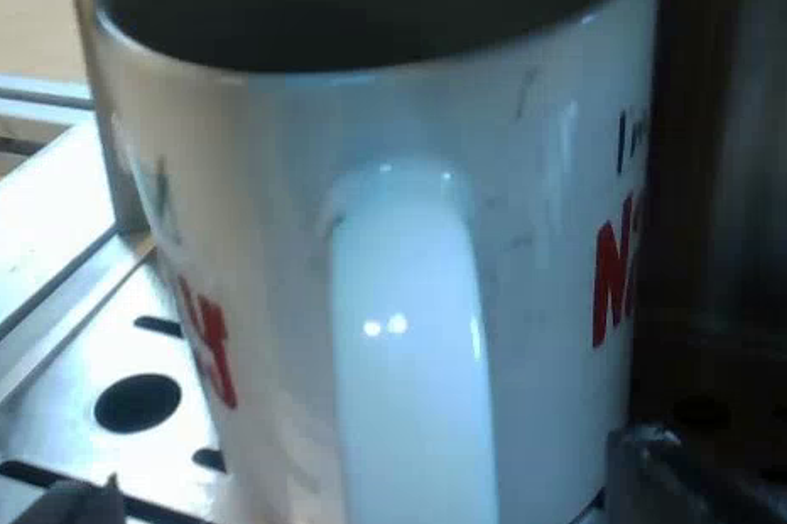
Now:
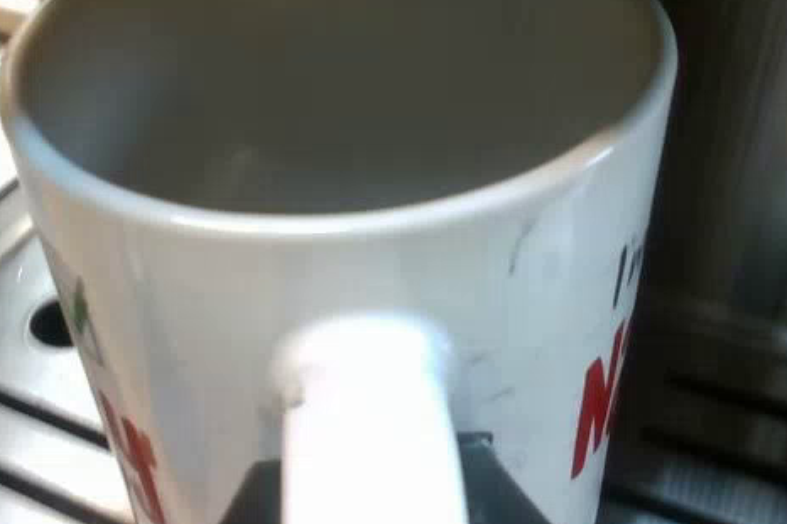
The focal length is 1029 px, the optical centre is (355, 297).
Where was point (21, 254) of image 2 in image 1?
[78, 341]
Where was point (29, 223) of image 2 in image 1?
[83, 312]
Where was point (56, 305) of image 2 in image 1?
[121, 389]
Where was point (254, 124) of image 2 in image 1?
hidden
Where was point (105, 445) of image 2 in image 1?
out of view
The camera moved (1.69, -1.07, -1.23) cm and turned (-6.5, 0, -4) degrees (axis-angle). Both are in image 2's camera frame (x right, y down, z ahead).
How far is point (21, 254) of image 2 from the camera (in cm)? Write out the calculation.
Match in image 1: (78, 341)
Lens distortion: small
With the camera's turn undone = (78, 341) rotated by (6.5, 0, 4) degrees = (79, 205)
Parallax in x = 79 − 21 = 58 px
Pixels from centre = 79 − 355 = -276 px
Depth = (focal length × move right − pixels from centre × move ahead) / parallax = (1029 × 1.69 − (-276) × (-1.23)) / 58 = (1739.01 − 339.48) / 58 = 1399.53 / 58 = 24.1 cm
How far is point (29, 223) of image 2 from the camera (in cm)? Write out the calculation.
Match in image 1: (83, 312)
Lens distortion: small
With the camera's turn undone = (83, 312) rotated by (6.5, 0, 4) degrees = (85, 176)
Parallax in x = 85 − 29 = 56 px
Pixels from centre = 85 − 355 = -270 px
Depth = (focal length × move right − pixels from centre × move ahead) / parallax = (1029 × 1.69 − (-270) × (-1.23)) / 56 = (1739.01 − 332.1) / 56 = 1406.91 / 56 = 25.1 cm
